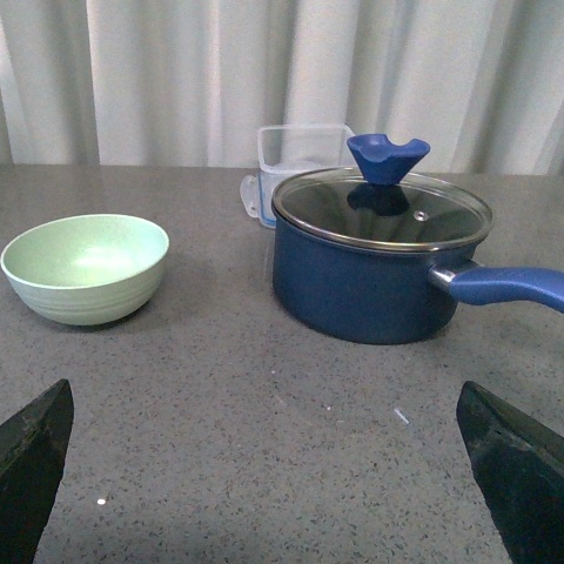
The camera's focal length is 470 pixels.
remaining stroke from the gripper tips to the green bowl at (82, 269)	12 inches
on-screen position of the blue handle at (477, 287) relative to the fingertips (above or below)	above
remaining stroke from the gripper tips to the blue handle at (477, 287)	7 inches
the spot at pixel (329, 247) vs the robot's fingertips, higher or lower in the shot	higher
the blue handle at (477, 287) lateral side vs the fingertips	right
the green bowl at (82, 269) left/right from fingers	5 inches to the left
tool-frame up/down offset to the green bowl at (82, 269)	5 inches down
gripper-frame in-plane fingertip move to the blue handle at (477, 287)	6 inches to the right, 3 inches down
